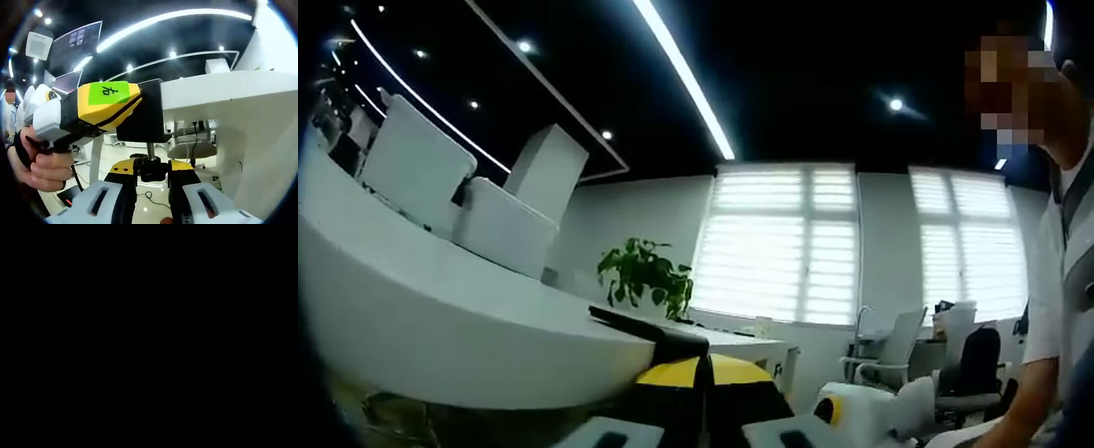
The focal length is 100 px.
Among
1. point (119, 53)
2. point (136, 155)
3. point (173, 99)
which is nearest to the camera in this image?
point (173, 99)

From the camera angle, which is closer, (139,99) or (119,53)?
(139,99)

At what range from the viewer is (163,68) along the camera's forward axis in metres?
3.461

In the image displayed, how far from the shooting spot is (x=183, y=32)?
188.6 centimetres

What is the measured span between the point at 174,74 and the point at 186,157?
3.643m

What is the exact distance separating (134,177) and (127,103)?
0.204ft

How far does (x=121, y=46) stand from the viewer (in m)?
2.305

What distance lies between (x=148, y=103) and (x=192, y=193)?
77mm

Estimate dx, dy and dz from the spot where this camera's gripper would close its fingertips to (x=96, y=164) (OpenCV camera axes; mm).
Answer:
(-337, 240, 304)

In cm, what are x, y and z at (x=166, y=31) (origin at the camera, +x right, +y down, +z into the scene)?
(32.9, -206.8, 190.2)

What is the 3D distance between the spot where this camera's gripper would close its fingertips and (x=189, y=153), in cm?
71.2

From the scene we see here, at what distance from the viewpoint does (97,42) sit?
1.720ft

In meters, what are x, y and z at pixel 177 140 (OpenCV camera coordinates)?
(0.310, 0.367, 1.238)

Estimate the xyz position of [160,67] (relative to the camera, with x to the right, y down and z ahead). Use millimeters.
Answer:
(268, -1665, 3393)

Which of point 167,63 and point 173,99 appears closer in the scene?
point 173,99

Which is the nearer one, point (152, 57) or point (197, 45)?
point (197, 45)

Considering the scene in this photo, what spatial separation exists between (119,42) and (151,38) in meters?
0.911

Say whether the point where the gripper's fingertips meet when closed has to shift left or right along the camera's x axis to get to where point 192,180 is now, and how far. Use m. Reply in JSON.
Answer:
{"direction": "right", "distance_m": 0.020}

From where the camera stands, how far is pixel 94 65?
2788 millimetres

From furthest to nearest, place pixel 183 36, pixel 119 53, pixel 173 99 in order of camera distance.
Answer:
pixel 119 53, pixel 183 36, pixel 173 99

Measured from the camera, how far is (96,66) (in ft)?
9.581

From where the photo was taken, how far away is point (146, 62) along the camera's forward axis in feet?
10.362

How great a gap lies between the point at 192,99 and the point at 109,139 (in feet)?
12.445

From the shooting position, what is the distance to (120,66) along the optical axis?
3.135 metres

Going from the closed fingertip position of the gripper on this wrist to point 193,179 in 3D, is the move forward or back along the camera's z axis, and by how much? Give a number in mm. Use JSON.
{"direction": "back", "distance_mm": 67}

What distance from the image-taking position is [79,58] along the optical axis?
543mm

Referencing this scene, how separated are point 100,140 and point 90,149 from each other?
5.264 ft
